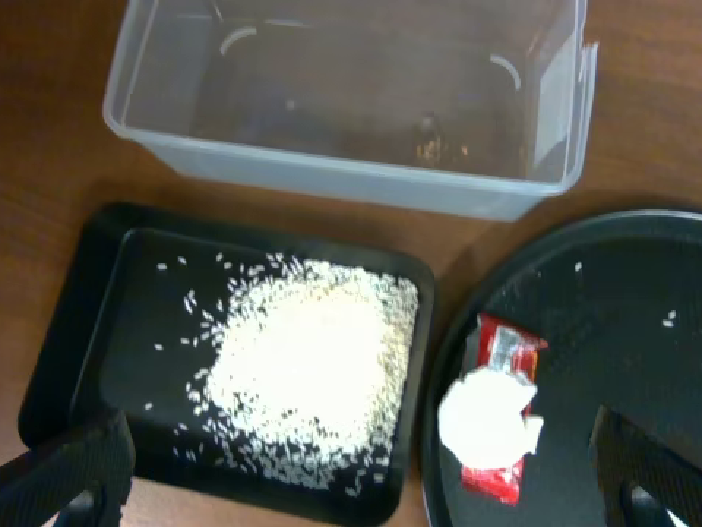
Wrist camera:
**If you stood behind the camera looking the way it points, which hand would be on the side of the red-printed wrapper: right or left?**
right

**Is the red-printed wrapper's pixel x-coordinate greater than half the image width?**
yes

